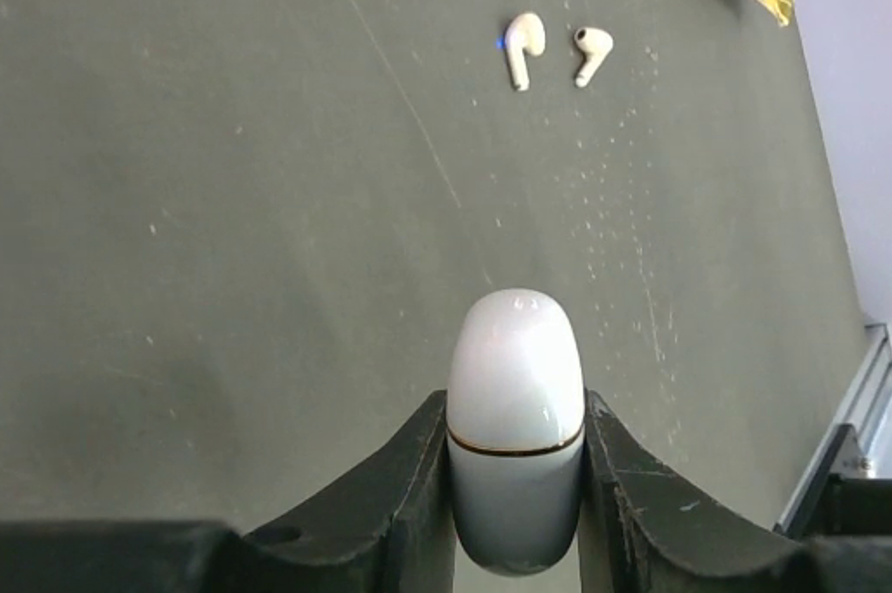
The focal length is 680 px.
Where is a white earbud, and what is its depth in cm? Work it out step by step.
Position in the image: (524, 37)
Opposite edges: (525, 13), (525, 89)
Size in pixels = 89 - 13 = 76 px
Actual size ≈ 3.1 cm
Distance from the camera = focal length * actual size / size in pixels = 680 * 3.1 / 76 = 27.7 cm
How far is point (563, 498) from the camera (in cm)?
11.2
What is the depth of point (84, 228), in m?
0.16
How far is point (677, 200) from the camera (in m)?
0.39
